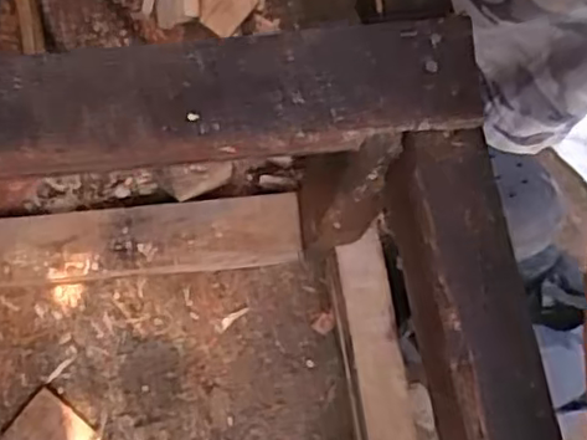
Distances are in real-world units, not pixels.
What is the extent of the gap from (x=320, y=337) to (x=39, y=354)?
0.27 m

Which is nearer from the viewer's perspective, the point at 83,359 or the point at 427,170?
the point at 427,170

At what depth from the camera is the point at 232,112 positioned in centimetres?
39.1

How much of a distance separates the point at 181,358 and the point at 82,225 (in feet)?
0.52

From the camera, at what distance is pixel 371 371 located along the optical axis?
0.64 m

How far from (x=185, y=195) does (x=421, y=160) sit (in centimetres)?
34.6

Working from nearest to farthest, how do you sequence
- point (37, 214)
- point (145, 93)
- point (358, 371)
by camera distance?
point (145, 93) < point (358, 371) < point (37, 214)

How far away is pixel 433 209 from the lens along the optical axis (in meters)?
0.41

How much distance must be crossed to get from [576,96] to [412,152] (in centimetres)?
11.6

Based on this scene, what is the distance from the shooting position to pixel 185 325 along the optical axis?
0.72 meters

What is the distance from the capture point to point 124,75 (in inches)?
15.59

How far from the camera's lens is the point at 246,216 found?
709mm

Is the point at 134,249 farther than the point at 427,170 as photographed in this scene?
Yes

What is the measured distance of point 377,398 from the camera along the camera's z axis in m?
0.63

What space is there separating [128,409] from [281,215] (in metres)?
0.23

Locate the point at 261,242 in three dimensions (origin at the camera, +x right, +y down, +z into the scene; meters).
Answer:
(-0.030, 0.021, 0.695)

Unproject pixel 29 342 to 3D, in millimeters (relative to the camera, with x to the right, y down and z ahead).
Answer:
(-249, 115, 708)

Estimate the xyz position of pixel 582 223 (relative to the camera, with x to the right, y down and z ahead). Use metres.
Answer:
(0.279, 0.002, 0.759)

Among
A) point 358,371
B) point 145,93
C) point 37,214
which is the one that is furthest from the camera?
point 37,214

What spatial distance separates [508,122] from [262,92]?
0.19 metres

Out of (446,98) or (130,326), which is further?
(130,326)

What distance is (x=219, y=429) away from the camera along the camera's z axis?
0.71 m

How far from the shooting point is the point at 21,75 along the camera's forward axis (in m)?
0.39
